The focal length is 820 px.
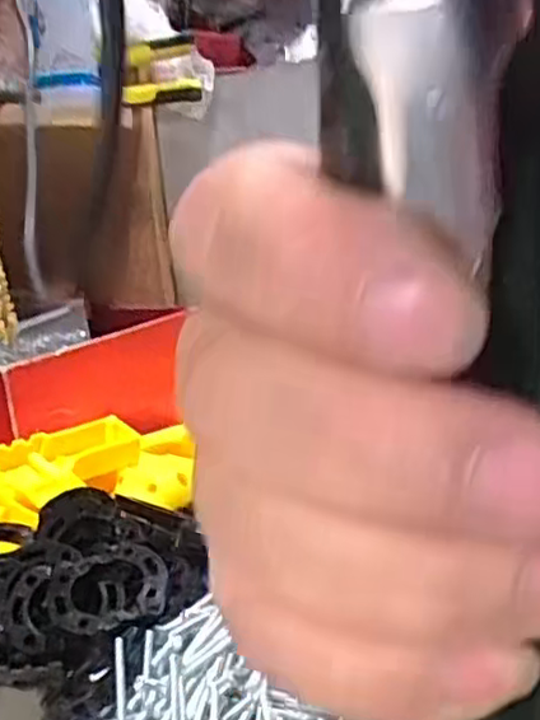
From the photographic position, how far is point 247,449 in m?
0.106

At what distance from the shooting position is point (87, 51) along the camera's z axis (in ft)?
2.538

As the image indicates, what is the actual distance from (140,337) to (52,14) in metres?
0.294

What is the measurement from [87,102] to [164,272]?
0.181m

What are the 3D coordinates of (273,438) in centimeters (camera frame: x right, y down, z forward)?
(0.0, 1.0, 10.3)

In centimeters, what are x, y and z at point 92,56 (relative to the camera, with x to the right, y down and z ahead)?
(-16.1, -27.2, 77.2)

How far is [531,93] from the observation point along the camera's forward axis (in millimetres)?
96

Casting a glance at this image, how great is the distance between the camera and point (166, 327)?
77.2 centimetres

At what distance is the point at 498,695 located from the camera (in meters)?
0.105

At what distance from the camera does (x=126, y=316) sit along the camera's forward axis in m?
0.864

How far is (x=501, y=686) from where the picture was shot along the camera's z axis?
4.10 inches

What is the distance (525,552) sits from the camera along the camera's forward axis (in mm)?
97

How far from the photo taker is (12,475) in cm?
61.8

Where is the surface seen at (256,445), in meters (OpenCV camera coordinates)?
(-0.002, 0.011, 0.105)

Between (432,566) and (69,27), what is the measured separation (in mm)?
766
